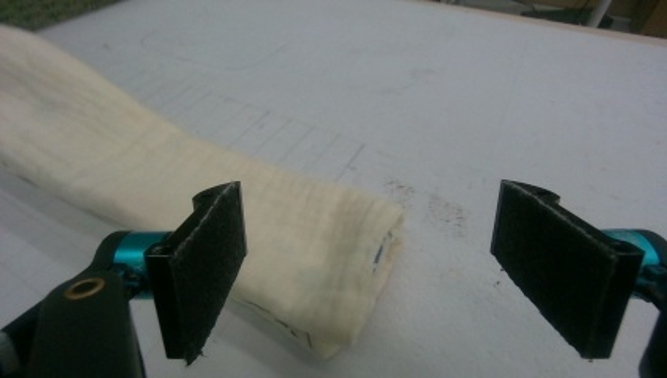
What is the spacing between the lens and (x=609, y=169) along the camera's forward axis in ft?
0.681

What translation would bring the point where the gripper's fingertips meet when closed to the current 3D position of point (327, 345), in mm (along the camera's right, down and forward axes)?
(-11, 55, 22)

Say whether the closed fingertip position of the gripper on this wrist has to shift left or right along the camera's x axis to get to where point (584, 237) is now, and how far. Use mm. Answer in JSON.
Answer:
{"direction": "right", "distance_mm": 42}

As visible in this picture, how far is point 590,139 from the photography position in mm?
227

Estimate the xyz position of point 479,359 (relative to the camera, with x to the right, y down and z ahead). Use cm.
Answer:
(5.8, 6.8, 13.6)

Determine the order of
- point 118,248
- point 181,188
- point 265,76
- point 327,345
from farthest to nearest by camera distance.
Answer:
1. point 265,76
2. point 181,188
3. point 327,345
4. point 118,248

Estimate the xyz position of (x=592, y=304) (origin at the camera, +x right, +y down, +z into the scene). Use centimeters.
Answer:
(5.1, 2.3, 6.6)

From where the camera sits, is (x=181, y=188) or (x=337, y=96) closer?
(x=181, y=188)

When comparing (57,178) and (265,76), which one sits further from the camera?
(265,76)

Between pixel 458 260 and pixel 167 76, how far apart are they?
27.6 centimetres

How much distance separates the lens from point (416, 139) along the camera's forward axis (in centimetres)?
22.9

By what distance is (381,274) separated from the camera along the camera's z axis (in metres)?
0.156

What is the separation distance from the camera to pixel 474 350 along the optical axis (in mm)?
138

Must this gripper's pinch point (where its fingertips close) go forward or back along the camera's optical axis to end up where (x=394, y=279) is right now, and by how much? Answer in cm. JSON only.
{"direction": "forward", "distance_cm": 4.8}

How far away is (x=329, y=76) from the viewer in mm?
289

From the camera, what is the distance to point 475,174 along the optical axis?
0.678 feet

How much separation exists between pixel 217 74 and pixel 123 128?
0.359 feet

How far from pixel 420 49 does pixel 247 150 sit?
199 mm

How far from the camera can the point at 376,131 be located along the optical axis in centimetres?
23.6

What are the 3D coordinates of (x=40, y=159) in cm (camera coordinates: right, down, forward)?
(-16.3, -1.6, 18.9)

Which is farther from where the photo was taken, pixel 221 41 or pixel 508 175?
pixel 221 41

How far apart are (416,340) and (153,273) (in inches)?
4.44

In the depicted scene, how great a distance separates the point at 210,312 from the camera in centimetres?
7.9

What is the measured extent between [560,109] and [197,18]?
1.230 ft

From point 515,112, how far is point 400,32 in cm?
15.7

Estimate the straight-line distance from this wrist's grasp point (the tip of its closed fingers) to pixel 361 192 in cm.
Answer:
7.0

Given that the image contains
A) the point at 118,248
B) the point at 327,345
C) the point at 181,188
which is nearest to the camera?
the point at 118,248
